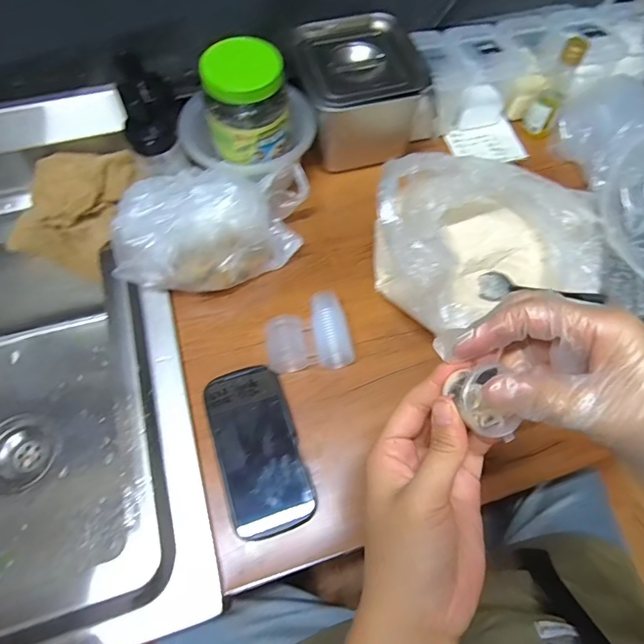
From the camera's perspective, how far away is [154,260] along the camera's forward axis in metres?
0.480

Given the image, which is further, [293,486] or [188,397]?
[188,397]

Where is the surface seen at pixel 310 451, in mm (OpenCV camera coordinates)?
(-12, 132, 439)

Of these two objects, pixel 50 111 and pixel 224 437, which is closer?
pixel 224 437

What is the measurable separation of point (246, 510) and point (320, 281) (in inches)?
10.71

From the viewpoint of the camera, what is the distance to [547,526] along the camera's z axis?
2.020 ft

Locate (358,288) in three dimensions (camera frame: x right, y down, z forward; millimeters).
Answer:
(45, -41, 528)

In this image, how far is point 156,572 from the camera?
389 millimetres

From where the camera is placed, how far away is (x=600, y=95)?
2.122 feet

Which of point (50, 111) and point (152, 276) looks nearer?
point (152, 276)

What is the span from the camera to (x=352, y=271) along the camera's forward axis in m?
0.538

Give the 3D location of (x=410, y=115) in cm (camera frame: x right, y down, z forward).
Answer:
(12.1, -28.1, 58.8)

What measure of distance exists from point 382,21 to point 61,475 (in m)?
0.781

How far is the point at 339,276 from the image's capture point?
0.538 metres

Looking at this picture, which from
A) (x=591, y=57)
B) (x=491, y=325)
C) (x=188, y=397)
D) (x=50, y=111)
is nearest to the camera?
(x=491, y=325)

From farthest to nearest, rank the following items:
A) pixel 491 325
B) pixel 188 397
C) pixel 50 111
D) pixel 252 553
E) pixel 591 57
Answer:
pixel 591 57 > pixel 50 111 > pixel 188 397 > pixel 252 553 > pixel 491 325

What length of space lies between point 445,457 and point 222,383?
0.927 feet

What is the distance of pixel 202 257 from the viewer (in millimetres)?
487

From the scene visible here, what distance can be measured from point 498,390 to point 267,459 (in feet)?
0.880

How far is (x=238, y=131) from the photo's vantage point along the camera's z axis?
50.3cm

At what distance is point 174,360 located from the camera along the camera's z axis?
1.574 feet

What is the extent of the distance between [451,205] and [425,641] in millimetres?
391

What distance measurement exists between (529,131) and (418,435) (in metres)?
0.587
